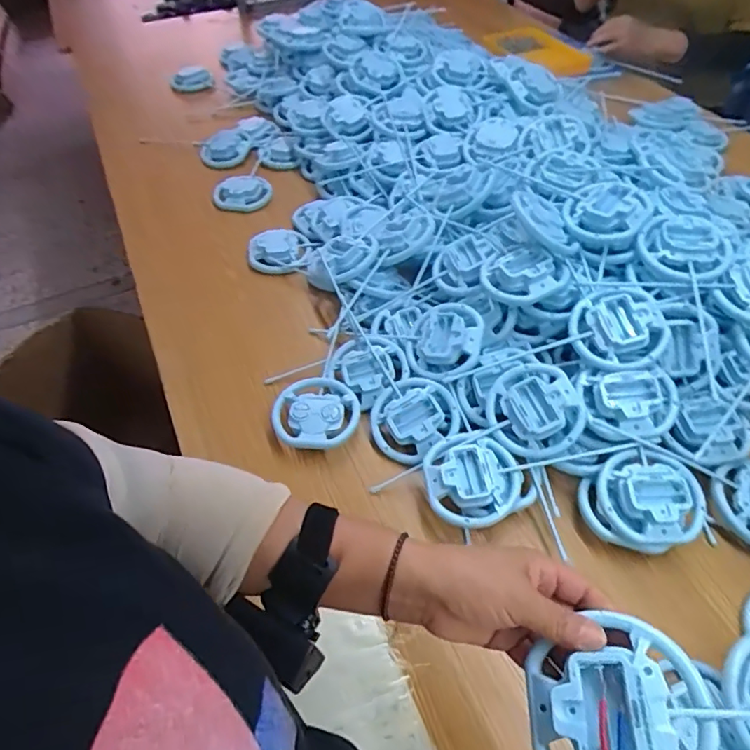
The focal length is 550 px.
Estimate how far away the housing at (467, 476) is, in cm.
59.4
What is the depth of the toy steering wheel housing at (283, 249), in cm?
92.7
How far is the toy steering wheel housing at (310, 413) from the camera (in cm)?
68.9
